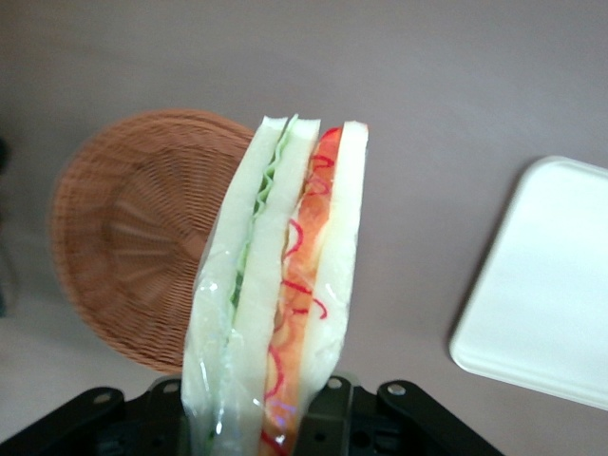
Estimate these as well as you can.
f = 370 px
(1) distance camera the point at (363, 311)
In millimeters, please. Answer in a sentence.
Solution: The depth of the point at (363, 311) is 448 millimeters.
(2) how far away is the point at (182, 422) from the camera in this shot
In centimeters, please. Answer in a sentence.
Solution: The camera sees the point at (182, 422) at a depth of 8.8 centimeters.
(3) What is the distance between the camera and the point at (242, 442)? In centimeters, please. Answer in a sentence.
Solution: Seen from the camera, the point at (242, 442) lies at a depth of 10.6 centimeters.
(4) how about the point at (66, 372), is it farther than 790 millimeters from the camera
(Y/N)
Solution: N
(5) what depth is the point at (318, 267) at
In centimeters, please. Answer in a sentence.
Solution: The point at (318, 267) has a depth from the camera of 12.9 centimeters.
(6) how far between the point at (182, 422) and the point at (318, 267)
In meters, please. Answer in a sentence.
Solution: The point at (318, 267) lies at a distance from the point at (182, 422) of about 0.063 meters.
